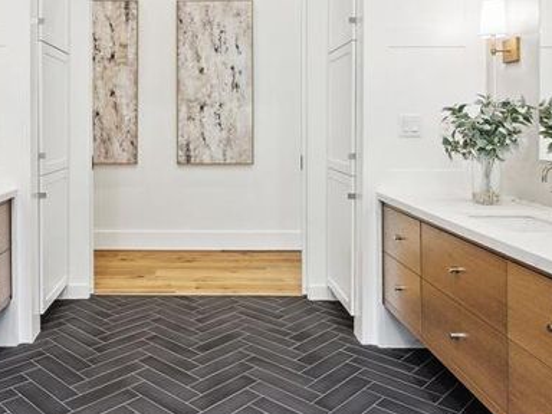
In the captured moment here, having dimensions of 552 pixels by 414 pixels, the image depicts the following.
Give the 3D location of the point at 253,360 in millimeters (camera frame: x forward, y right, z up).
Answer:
(2952, -129, -722)

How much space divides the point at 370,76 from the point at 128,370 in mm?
1886

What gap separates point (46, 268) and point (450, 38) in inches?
100

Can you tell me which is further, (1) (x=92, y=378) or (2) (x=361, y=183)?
(2) (x=361, y=183)

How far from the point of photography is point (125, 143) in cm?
514

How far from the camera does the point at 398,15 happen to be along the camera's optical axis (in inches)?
121

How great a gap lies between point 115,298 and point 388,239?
70.7 inches

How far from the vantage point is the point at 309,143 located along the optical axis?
12.7 feet

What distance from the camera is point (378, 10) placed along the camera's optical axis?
305 cm

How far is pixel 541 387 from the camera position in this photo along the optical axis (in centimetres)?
185

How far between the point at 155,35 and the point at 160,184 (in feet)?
4.47

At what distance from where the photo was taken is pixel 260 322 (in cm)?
349

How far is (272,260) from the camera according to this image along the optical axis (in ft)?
16.6

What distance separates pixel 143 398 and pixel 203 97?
3210 mm

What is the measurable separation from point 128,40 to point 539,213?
3667 millimetres

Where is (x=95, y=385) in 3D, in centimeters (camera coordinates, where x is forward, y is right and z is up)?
(258, -80, -77)

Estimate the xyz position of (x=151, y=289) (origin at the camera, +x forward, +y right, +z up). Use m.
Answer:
(4.02, -0.87, -0.55)

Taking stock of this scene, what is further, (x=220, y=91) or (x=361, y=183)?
(x=220, y=91)

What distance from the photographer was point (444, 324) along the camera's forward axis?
8.25 feet

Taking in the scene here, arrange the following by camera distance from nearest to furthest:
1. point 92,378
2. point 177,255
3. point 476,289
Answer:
point 476,289 < point 92,378 < point 177,255

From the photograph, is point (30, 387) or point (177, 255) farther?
point (177, 255)

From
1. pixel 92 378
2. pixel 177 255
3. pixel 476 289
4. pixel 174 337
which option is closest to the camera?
pixel 476 289

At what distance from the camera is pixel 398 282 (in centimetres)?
299
